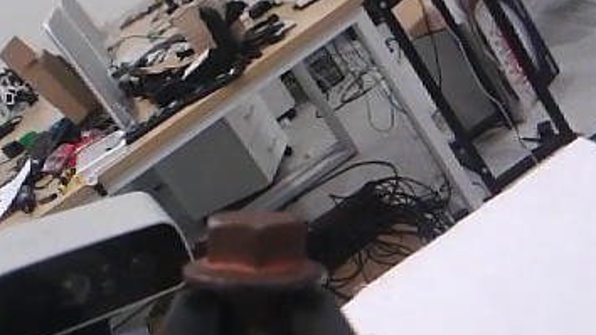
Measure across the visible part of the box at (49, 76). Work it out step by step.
Actual span ≈ 28.1 cm
Endpoints: (12, 41), (89, 114)
Span in the image = sqrt((89 - 12)^2 + (114 - 41)^2) = 106 px
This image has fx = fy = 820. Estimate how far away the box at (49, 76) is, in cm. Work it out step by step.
Depth = focal length * actual span / span in the image = 820 * 28.1 / 106 = 217.4 cm
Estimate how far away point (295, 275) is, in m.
0.111
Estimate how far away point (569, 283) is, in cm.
59.7
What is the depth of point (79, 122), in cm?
222.1
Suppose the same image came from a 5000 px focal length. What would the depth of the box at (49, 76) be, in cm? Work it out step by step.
Depth = focal length * actual span / span in the image = 5000 * 28.1 / 106 = 1325.5 cm
